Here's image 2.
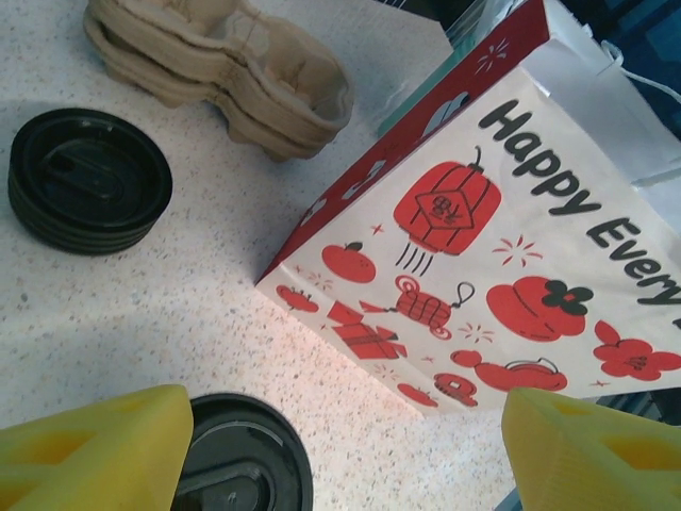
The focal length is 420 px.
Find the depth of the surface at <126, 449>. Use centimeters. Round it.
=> The surface at <126, 449> sits about 7cm away.
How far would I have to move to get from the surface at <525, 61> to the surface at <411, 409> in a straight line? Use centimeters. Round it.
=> ~32cm
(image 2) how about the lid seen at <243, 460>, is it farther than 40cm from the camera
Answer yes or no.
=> no
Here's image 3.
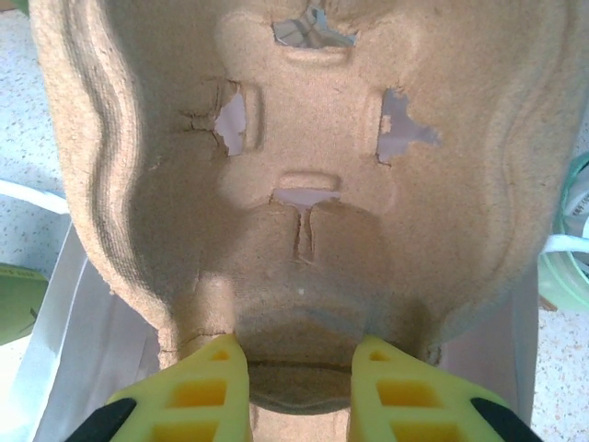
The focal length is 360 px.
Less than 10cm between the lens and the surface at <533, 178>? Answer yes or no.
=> yes
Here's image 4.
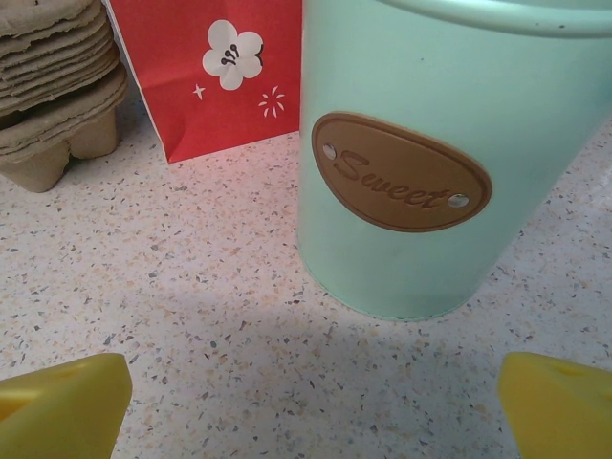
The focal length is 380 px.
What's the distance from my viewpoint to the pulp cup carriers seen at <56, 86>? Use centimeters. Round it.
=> Approximately 17cm.
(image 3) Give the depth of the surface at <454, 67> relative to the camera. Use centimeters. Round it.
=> 8cm, roughly.
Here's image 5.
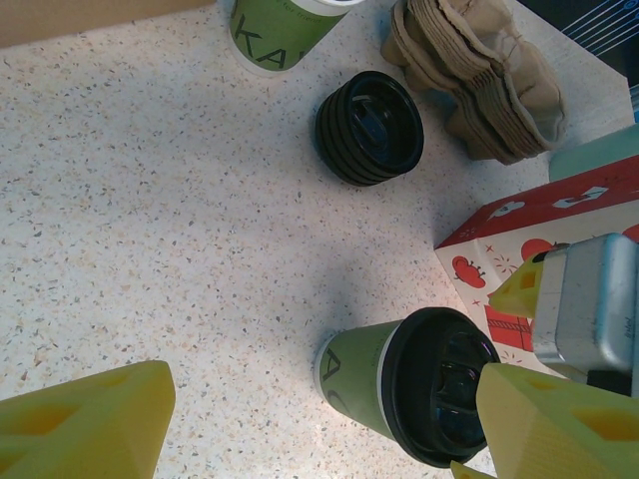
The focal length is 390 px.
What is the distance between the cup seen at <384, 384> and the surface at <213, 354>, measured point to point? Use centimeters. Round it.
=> Roughly 12cm in a straight line.
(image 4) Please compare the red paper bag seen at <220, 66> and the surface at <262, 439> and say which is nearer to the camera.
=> Closer: the surface at <262, 439>
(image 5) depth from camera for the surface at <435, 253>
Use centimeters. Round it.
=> It's 40cm away.
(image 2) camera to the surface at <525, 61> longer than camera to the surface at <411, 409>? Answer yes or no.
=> no
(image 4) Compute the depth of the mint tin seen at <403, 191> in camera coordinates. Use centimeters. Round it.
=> It's roughly 11cm from the lens.
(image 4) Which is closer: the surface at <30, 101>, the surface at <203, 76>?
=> That would be the surface at <30, 101>.
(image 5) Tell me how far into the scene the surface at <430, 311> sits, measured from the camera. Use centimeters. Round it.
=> Roughly 23cm from the viewpoint.
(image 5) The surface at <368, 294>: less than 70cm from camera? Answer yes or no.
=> yes
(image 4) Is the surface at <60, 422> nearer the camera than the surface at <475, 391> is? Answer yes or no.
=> yes
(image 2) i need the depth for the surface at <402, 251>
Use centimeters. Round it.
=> It's about 25cm away.
